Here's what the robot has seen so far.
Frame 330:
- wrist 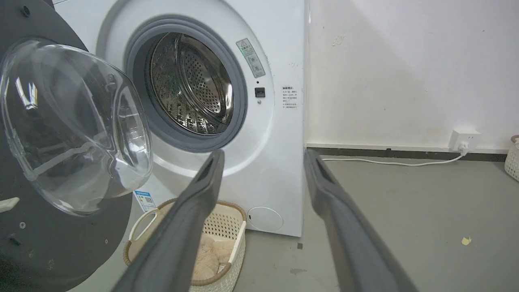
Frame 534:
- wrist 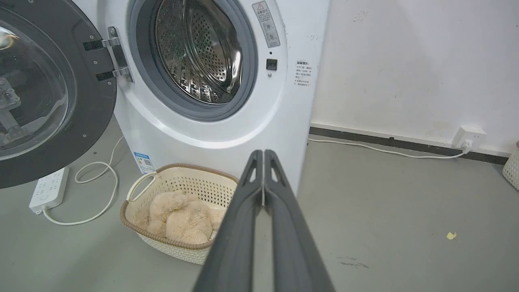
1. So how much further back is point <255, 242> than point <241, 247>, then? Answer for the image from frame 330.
About 12.9 cm.
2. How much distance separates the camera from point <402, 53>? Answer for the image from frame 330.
About 77.1 cm.
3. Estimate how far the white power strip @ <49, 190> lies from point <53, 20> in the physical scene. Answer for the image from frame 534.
About 66.8 cm.
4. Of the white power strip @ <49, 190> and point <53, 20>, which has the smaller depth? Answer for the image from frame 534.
Point <53, 20>.
